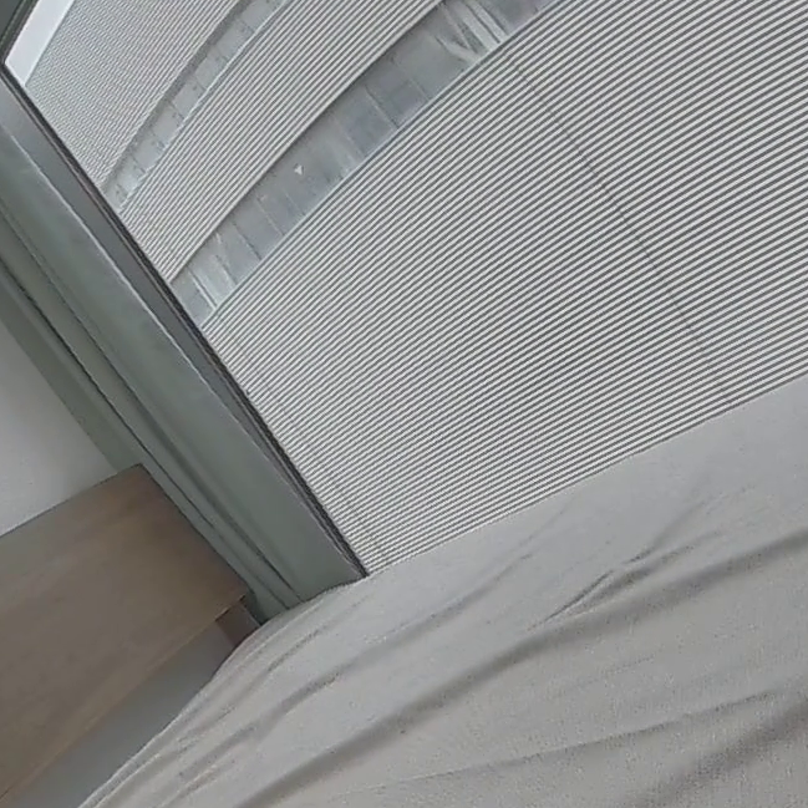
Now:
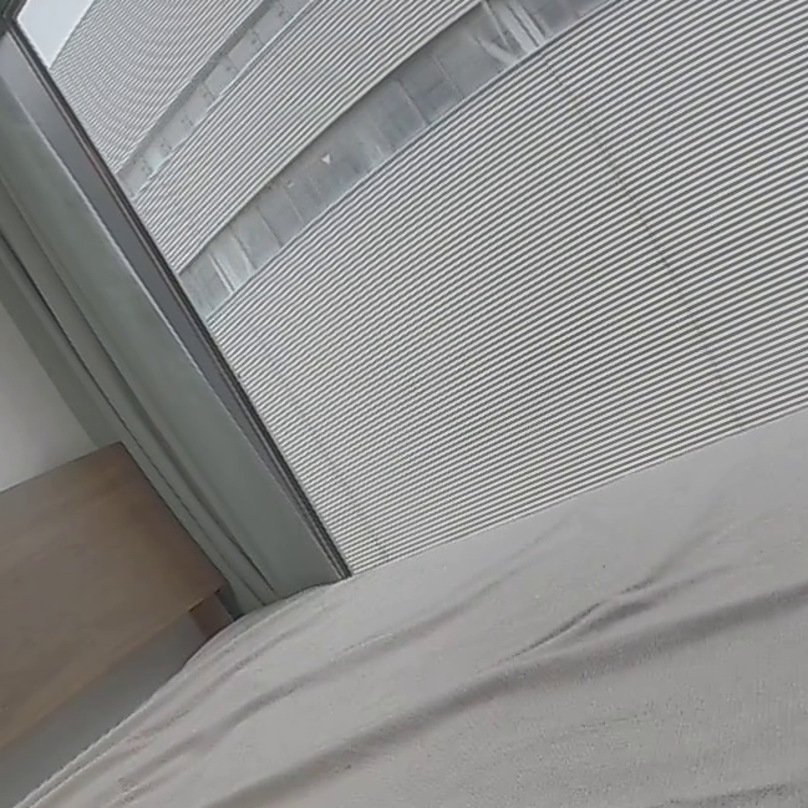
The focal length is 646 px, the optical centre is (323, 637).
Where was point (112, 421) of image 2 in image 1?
[130, 443]
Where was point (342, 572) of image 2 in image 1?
[360, 571]
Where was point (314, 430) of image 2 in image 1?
[323, 437]
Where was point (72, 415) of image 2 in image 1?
[91, 440]
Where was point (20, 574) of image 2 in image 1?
[57, 594]
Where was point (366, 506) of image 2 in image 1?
[378, 505]
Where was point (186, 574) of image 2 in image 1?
[210, 585]
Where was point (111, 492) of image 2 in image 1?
[133, 512]
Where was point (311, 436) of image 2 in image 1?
[321, 443]
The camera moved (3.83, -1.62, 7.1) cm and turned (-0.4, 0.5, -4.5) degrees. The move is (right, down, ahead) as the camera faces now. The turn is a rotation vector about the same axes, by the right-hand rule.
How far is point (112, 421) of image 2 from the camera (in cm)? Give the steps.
Same point in image 1: (130, 443)
Lens distortion: too large to triangulate
Estimated depth: about 126.4 cm
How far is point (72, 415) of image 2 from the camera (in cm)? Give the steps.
Same point in image 1: (91, 440)
Lens distortion: too large to triangulate
Estimated depth: about 132.6 cm
